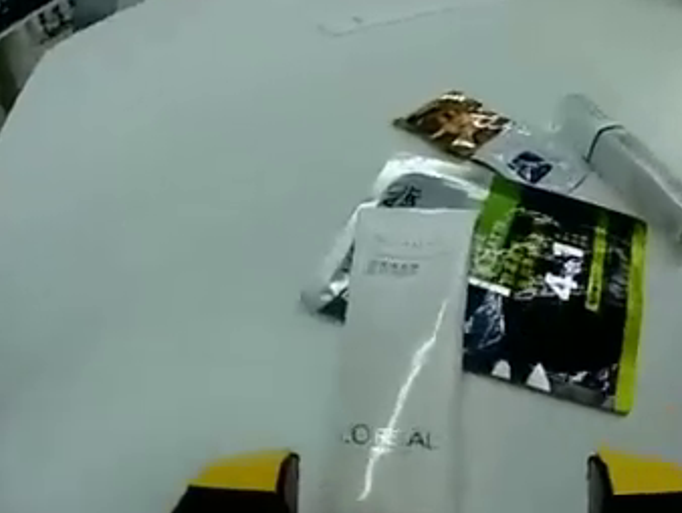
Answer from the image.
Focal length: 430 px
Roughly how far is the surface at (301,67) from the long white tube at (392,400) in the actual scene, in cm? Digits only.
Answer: 31.8
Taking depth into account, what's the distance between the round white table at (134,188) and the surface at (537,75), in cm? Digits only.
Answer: 34.1
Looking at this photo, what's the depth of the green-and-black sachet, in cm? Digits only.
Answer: 18.4
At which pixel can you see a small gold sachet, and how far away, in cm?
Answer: (450,122), 28.1 cm
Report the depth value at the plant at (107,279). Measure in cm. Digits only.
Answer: No plant in view.
